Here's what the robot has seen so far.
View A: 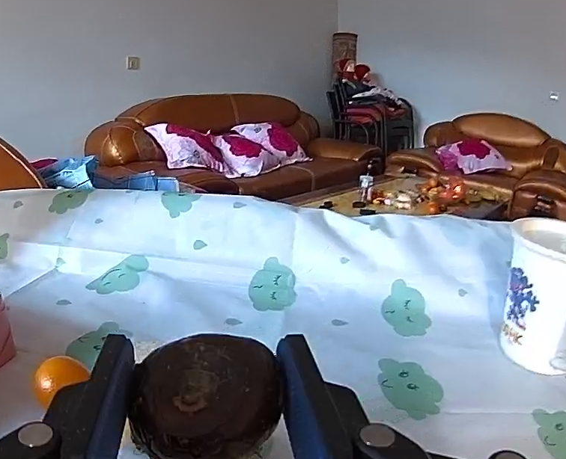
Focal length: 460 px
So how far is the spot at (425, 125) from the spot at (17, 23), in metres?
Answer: 3.55
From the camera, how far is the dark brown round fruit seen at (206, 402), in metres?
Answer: 0.10
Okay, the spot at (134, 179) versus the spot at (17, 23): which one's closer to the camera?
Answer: spot at (134, 179)
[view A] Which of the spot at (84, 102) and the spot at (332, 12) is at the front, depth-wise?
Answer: spot at (84, 102)
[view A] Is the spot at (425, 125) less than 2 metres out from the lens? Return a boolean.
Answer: False
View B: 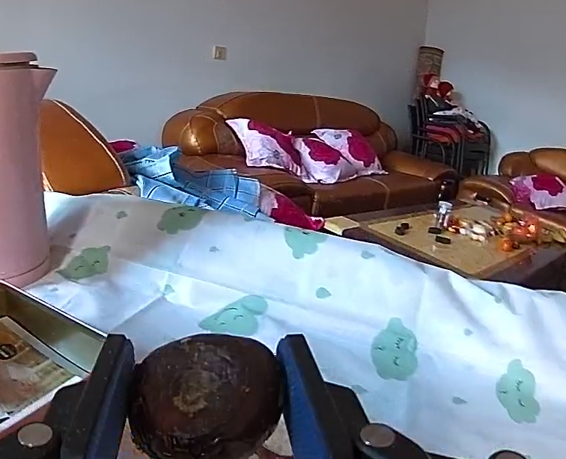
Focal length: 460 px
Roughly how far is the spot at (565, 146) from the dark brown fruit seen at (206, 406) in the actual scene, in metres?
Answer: 4.33
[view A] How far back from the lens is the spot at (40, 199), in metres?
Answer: 0.48
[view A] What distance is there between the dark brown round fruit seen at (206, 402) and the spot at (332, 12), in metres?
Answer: 4.95
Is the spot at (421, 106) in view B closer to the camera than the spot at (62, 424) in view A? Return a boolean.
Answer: False
